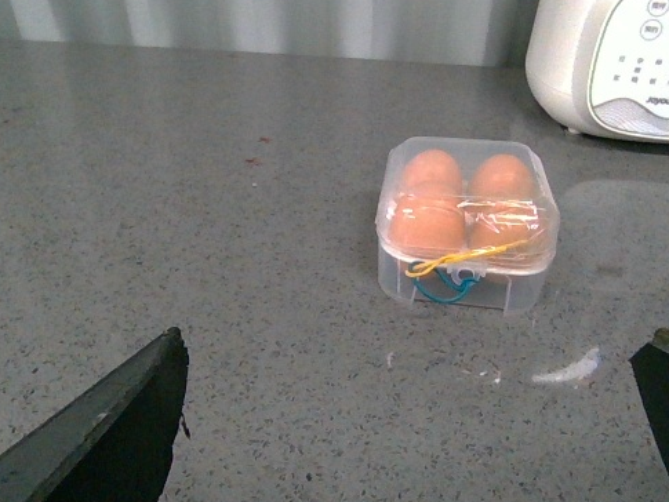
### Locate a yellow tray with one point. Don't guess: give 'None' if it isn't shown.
None

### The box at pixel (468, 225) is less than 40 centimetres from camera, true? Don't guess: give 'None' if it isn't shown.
Yes.

